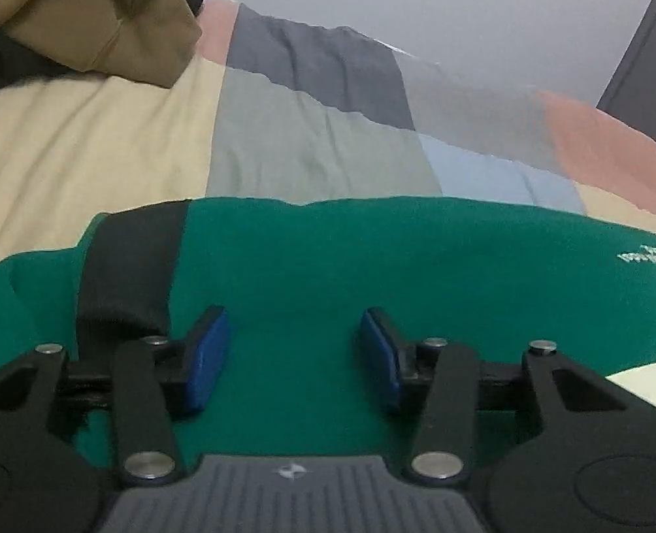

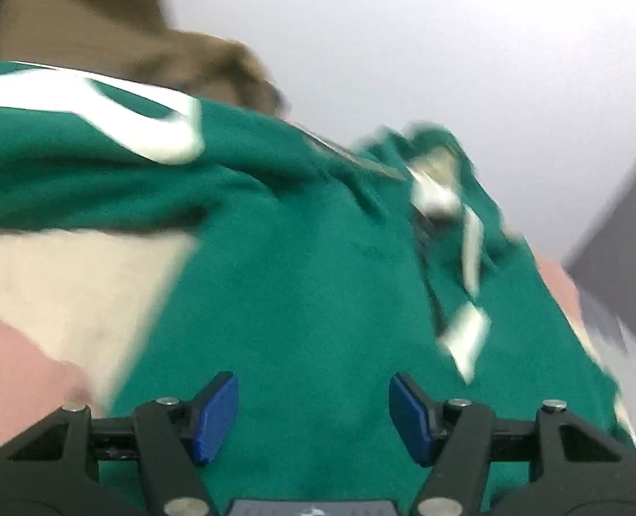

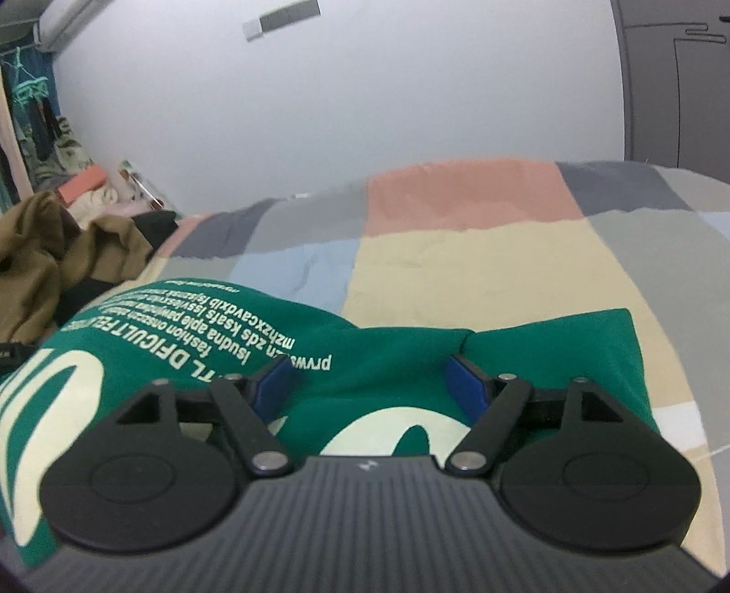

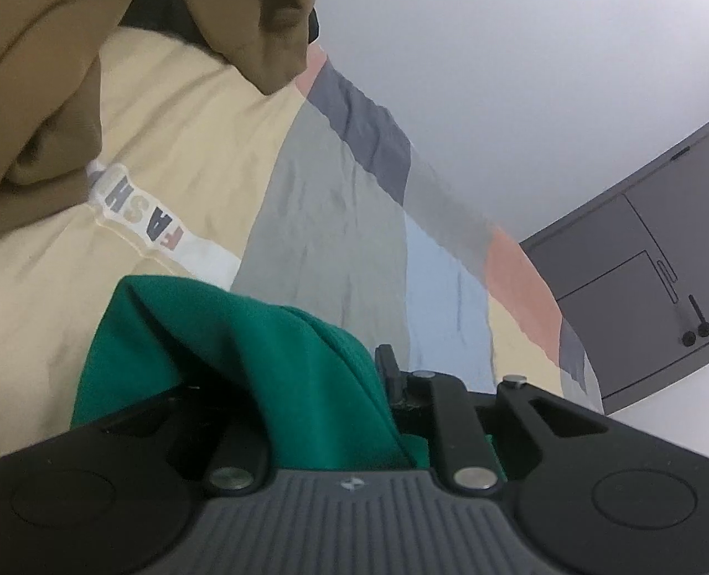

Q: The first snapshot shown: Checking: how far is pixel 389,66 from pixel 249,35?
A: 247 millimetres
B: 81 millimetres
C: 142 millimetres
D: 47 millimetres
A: C
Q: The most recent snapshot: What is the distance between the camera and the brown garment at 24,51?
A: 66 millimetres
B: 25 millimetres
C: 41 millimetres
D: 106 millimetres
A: D
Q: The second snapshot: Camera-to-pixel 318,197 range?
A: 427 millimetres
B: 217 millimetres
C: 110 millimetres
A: A
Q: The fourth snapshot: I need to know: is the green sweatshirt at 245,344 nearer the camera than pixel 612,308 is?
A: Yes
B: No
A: A
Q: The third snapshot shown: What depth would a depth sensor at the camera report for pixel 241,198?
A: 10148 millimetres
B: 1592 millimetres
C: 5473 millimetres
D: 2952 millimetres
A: B
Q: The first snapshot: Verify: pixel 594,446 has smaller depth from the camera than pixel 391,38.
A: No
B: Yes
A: B
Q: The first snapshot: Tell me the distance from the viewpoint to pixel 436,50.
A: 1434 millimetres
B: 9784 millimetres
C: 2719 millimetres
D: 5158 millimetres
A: A
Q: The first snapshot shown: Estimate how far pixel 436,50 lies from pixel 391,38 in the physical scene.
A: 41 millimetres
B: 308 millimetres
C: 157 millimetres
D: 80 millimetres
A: C
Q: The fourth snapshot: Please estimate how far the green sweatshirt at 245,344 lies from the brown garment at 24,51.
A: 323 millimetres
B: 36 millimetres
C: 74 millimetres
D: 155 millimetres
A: D
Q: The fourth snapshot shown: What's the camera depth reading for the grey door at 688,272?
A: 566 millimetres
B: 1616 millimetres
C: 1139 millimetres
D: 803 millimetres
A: C
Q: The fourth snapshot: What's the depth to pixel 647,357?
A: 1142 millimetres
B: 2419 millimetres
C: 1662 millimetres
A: A
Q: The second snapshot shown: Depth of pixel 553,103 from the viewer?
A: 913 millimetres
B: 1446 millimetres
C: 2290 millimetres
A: B
